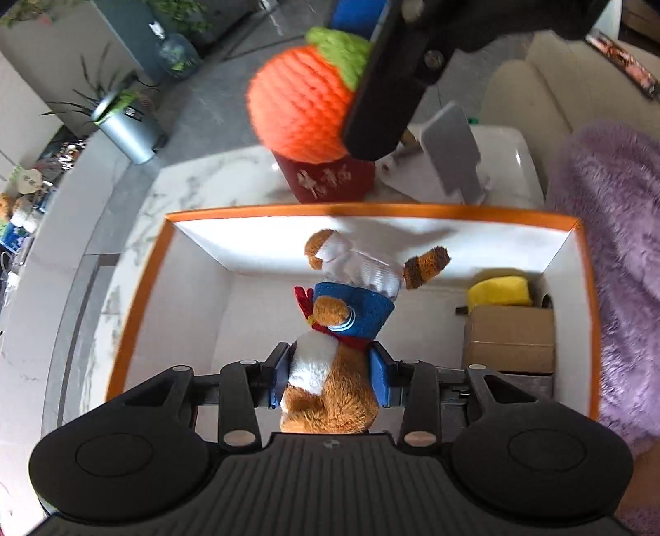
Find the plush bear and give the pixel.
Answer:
(342, 322)

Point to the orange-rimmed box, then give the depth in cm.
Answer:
[140,289], 19.8 cm

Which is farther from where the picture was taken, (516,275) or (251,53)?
(251,53)

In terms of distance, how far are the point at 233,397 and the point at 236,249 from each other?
19.3cm

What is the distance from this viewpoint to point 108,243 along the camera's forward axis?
1.135m

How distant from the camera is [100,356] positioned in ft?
1.056

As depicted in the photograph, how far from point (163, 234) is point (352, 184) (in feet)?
0.553

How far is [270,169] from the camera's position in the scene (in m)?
0.362

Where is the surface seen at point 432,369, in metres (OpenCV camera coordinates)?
(0.034, 0.031, 0.095)

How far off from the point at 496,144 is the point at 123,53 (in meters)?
2.358

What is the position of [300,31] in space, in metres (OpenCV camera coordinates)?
(-0.197, -1.628, 1.583)

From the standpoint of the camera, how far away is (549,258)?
6.73 inches

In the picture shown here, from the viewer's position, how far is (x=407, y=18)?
0.163ft

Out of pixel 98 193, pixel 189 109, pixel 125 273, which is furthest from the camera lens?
pixel 189 109

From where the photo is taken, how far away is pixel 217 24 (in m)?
1.766

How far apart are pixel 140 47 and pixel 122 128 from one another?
102.1 cm

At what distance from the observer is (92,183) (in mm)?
1191

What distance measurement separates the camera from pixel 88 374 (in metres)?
0.318

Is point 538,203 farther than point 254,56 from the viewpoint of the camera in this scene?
No
